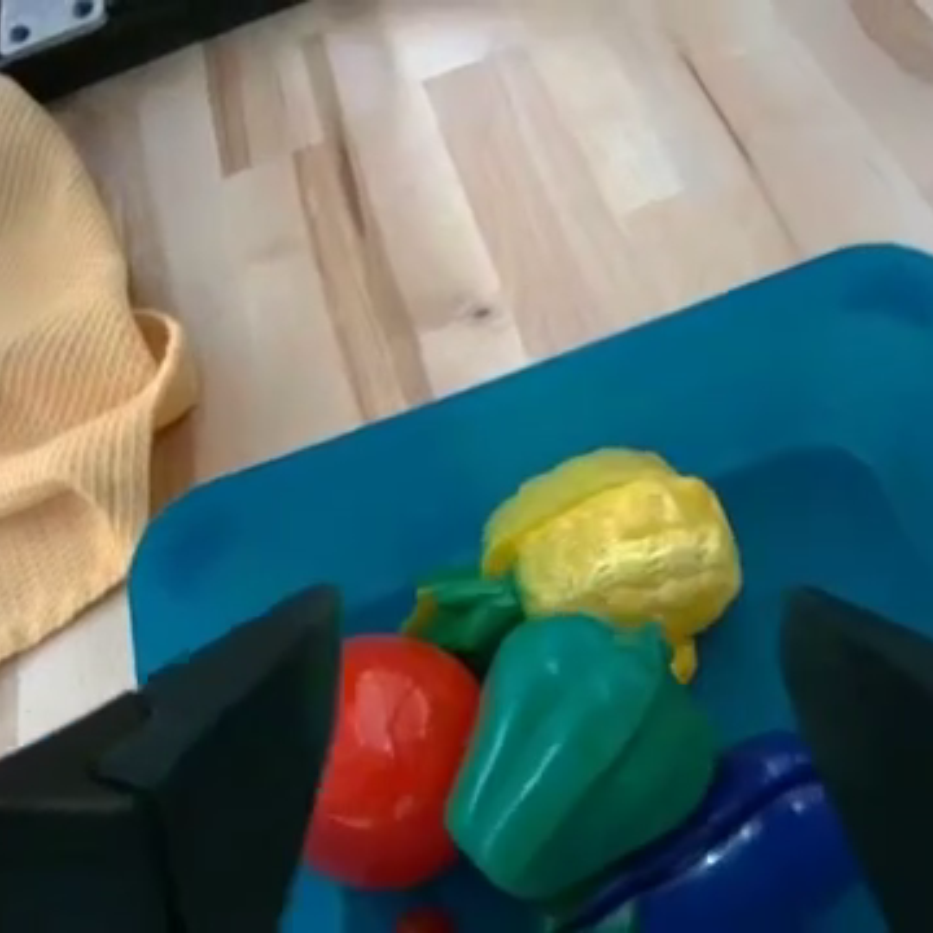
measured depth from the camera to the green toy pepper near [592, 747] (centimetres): 15.5
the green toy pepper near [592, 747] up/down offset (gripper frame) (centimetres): down 4.5
